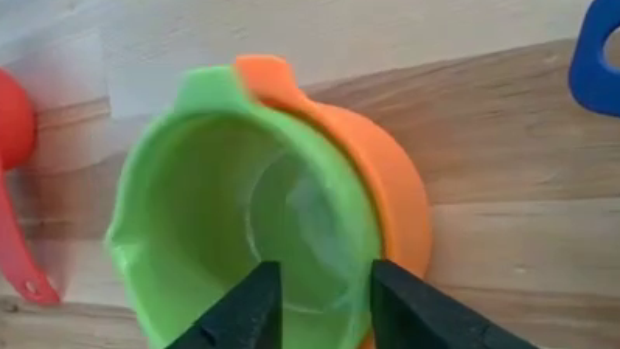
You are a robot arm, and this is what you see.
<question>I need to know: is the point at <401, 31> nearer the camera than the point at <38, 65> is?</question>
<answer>yes</answer>
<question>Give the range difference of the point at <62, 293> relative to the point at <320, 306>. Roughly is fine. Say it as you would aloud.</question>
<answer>ten centimetres</answer>
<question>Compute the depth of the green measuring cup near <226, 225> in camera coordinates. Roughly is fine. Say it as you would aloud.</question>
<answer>seventeen centimetres</answer>
